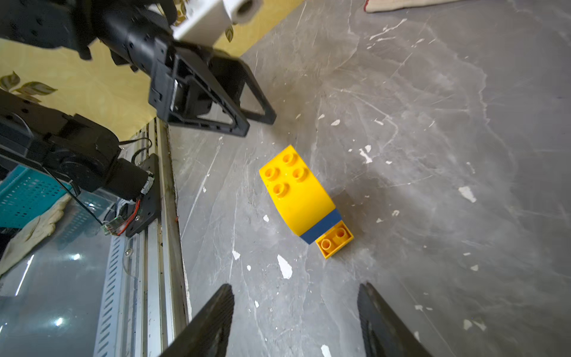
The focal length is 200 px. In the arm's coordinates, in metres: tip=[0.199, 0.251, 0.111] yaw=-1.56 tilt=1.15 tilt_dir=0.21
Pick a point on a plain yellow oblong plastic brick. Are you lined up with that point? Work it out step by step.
Plain yellow oblong plastic brick: at (304, 203)
Going straight down, the gripper lands at: (342, 315)
Error right in the image ≈ 0.004 m
Error up in the image ≈ 0.050 m
Image right, in the arm's axes = (cos(yaw), sin(yaw)) = (cos(-1.56), sin(-1.56)) = (0.011, -1.000)
Image up, in the arm's axes = (-sin(yaw), cos(yaw)) = (1.000, 0.011)
Move = error right × image right + error up × image up = 0.004 × (0.011, -1.000) + 0.050 × (1.000, 0.011) = (0.050, -0.003) m
Target = tip + move = (0.199, 0.251) + (0.050, -0.003) = (0.249, 0.248) m
Distance to move = √(0.050² + (-0.003)²) = 0.050 m
Lined up (within 0.02 m)? 0.050 ≥ 0.02, so no
